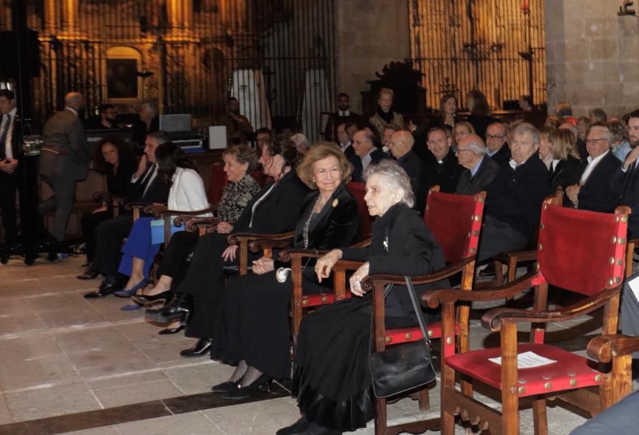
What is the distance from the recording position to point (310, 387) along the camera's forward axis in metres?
3.59

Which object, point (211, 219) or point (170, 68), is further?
point (170, 68)

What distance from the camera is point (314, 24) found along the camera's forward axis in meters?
16.7

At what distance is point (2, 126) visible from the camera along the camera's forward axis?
815 centimetres

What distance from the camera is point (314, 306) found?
4.62m

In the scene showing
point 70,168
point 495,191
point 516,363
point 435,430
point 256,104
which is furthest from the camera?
point 256,104

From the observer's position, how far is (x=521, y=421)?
145 inches

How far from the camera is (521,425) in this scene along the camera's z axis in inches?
143

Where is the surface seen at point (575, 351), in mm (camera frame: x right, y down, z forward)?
(1307, 684, 4617)

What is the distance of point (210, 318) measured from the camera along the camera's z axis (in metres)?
4.96

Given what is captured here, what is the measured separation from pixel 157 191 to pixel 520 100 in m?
9.43

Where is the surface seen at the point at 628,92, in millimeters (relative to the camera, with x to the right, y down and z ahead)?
(3692, -1493, 10828)

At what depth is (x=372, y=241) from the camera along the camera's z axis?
12.5 ft

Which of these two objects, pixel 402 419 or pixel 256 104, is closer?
pixel 402 419

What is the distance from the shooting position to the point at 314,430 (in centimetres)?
356

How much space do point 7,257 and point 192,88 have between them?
10.2 m

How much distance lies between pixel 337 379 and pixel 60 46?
14.6 m

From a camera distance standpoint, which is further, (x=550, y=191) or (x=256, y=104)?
(x=256, y=104)

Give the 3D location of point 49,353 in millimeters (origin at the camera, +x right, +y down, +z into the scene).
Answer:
(-1528, 770, 5125)

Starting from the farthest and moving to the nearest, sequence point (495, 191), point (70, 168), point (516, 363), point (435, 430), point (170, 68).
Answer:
point (170, 68)
point (70, 168)
point (495, 191)
point (435, 430)
point (516, 363)

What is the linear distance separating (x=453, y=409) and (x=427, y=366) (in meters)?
0.18

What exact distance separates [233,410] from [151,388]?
596 mm

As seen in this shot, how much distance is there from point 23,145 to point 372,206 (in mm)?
5095
